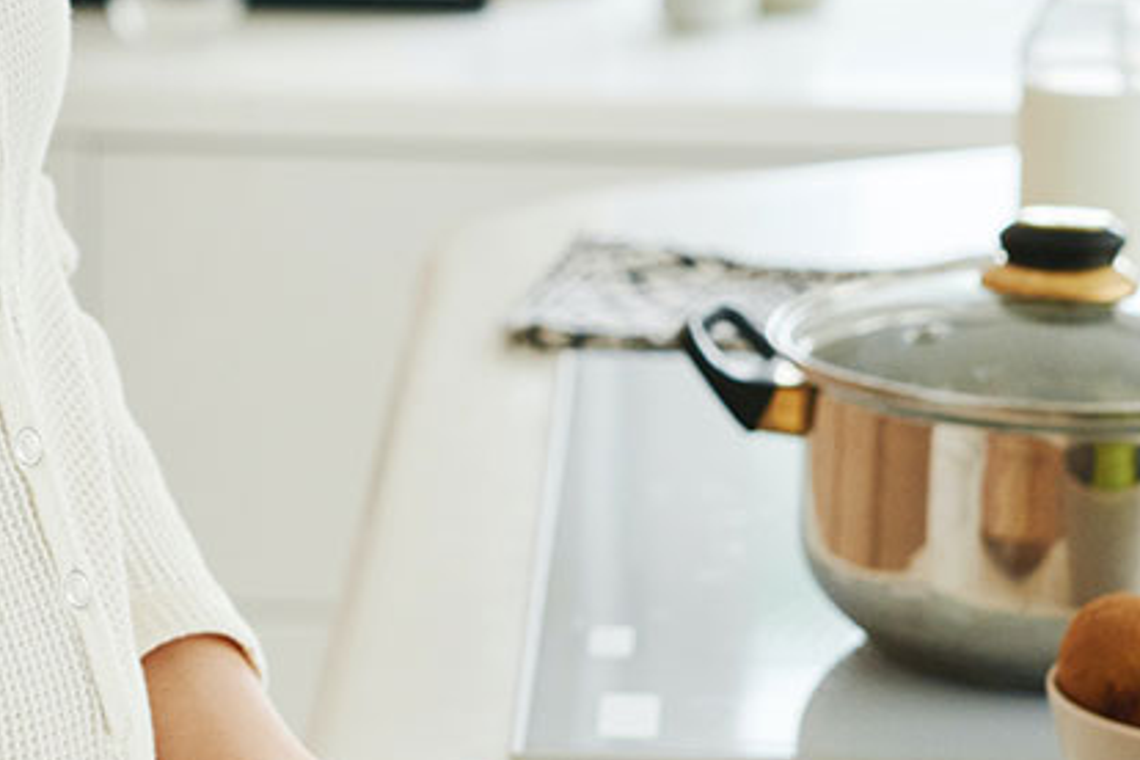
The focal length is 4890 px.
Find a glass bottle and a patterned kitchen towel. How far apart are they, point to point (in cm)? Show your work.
Glass bottle: at (1102, 83), depth: about 250.4 cm
Patterned kitchen towel: at (648, 296), depth: about 268.9 cm
Offset in the image plane: about 22.4 cm
Depth offset = 268.9 - 250.4 = 18.5 cm
Total distance = sqrt(offset in the image plane^2 + depth offset^2) = sqrt(22.4^2 + 18.5^2) = 29.1 cm
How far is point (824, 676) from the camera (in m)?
2.20
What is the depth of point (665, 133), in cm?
343.0
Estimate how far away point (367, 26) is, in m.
3.70
